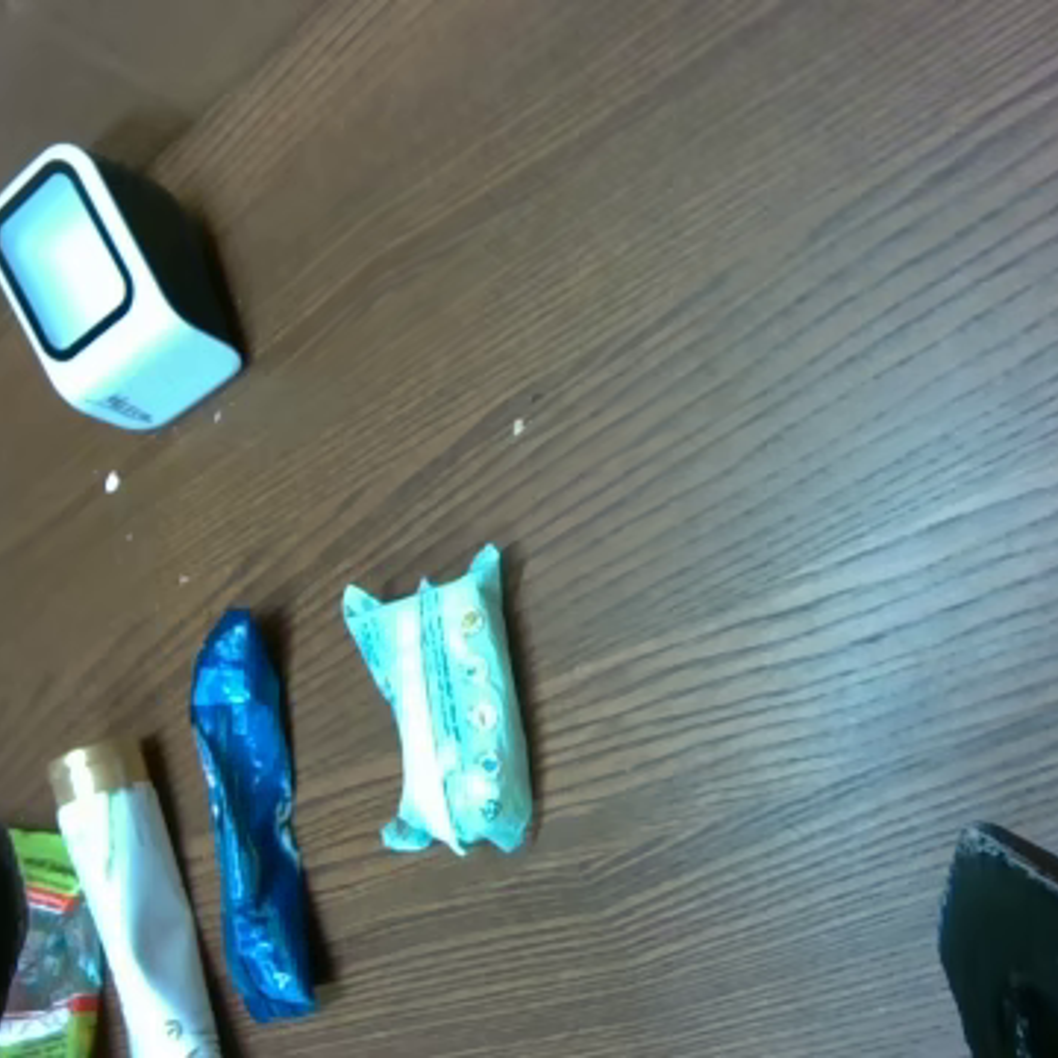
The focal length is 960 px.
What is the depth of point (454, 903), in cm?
41.2
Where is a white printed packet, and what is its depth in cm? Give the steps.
Position in the image: (430, 636)
Edges: (421, 584), (459, 854)
Apparent span = sqrt((459 - 421)^2 + (854 - 584)^2) = 273 px
Physical span: about 10.8 cm
Depth = focal length * physical span / apparent span = 960 * 10.8 / 273 = 38.0 cm
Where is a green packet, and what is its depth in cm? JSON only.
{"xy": [51, 983], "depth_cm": 51.0}
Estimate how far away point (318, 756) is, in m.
0.459
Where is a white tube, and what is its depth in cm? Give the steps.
Position in the image: (116, 836)
Edges: (95, 919), (184, 891)
Apparent span = sqrt((184 - 95)^2 + (919 - 891)^2) = 93 px
Physical span: about 4.4 cm
Depth = focal length * physical span / apparent span = 960 * 4.4 / 93 = 45.4 cm
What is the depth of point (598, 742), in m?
0.384
